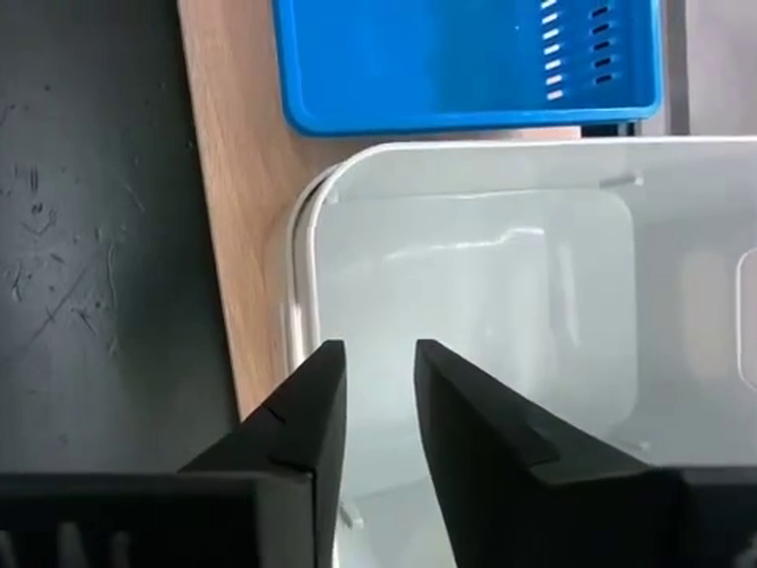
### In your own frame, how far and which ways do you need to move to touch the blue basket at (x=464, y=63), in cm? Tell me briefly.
That's 5.0cm to the right, 6.8cm up and 18.6cm forward.

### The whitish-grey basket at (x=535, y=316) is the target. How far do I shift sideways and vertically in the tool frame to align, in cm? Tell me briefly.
Move 9.2cm to the right and 5.9cm down.

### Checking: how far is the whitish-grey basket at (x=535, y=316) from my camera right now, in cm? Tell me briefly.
Estimated at 27.7cm.

